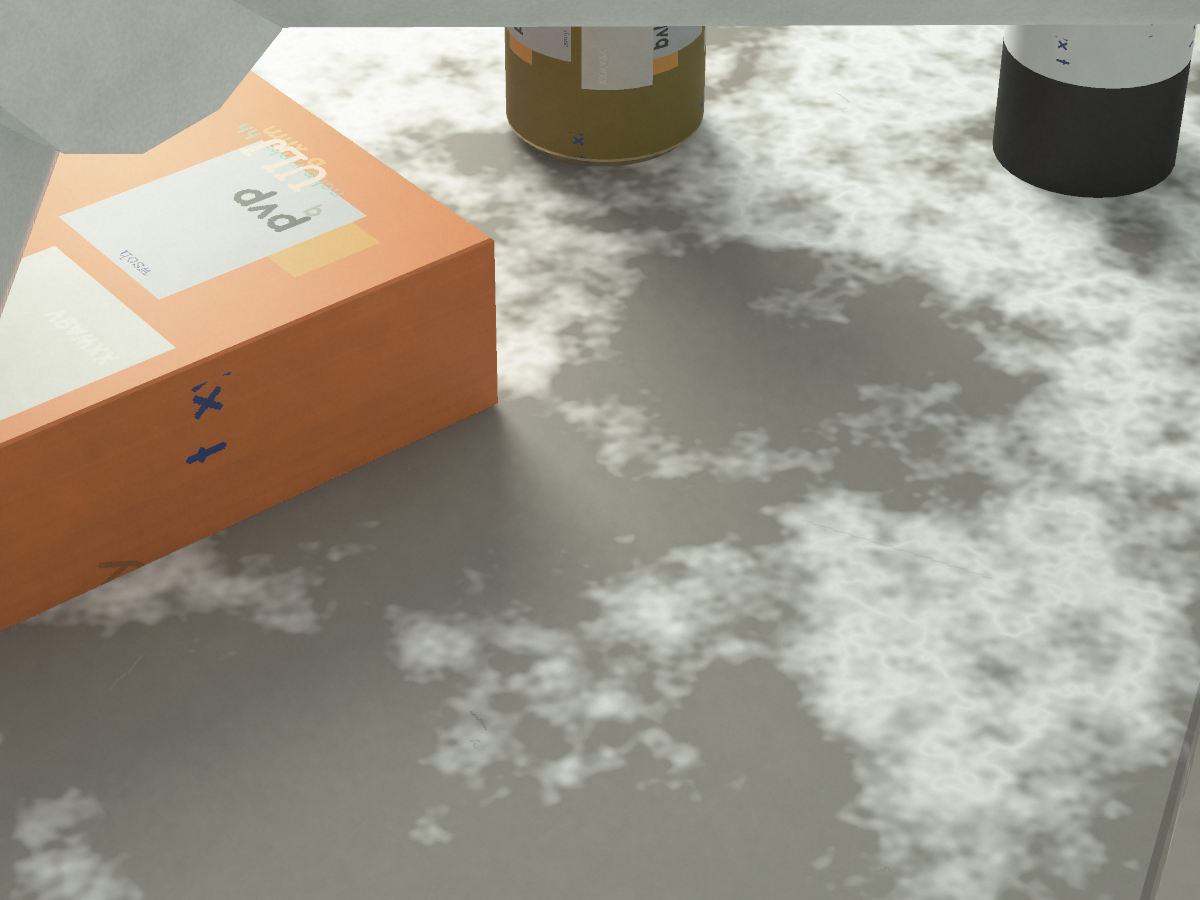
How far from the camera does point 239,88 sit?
808 millimetres

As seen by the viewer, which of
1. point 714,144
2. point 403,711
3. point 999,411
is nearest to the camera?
point 403,711

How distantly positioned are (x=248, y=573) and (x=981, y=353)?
230mm

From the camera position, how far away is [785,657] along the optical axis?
0.690m

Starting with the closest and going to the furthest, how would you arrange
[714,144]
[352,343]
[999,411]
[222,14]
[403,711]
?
[222,14] → [403,711] → [352,343] → [999,411] → [714,144]

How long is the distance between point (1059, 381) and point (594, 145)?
179 mm

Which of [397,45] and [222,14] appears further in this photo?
[397,45]

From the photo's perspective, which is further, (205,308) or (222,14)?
(205,308)

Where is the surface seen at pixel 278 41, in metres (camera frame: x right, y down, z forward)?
(-0.113, -0.143, 0.950)

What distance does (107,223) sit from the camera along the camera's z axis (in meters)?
0.748

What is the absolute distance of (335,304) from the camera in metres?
0.717

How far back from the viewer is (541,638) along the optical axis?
2.282ft

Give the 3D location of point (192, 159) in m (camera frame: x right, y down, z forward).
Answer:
(-0.117, -0.083, 0.775)

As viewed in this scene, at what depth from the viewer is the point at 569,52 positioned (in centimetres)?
85.6

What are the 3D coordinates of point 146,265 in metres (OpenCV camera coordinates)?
(-0.122, -0.050, 0.731)

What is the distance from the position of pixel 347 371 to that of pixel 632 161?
0.604 feet

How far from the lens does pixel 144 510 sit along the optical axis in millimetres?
707

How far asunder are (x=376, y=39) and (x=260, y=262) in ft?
0.782

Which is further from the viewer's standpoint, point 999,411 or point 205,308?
point 999,411

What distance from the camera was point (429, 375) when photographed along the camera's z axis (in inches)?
29.62

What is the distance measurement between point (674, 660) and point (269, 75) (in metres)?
0.330

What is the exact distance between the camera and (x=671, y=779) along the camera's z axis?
2.146 feet

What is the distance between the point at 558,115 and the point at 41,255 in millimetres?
202
